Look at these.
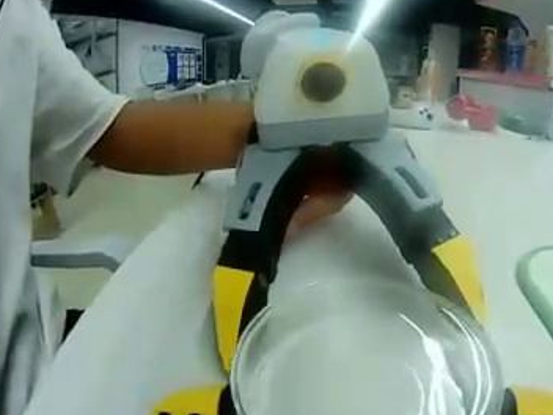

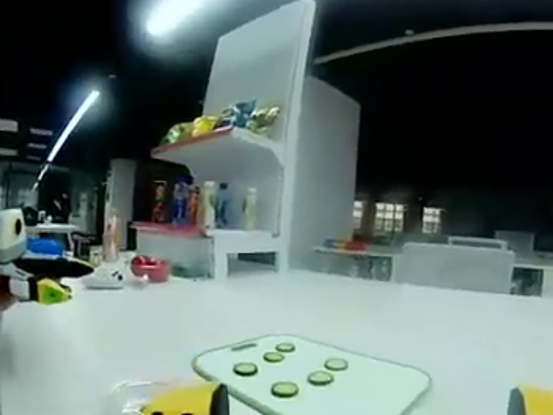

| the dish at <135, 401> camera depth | 298 mm. |
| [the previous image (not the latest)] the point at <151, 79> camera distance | 5789 mm. |
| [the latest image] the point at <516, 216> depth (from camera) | 2983 mm. |
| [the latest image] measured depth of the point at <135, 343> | 473 mm. |
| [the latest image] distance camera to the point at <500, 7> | 1925 mm. |
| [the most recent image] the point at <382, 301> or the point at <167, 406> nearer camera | The point at <167, 406>. |
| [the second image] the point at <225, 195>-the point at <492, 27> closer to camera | The point at <225, 195>. |
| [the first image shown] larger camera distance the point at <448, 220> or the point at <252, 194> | The point at <252, 194>. |
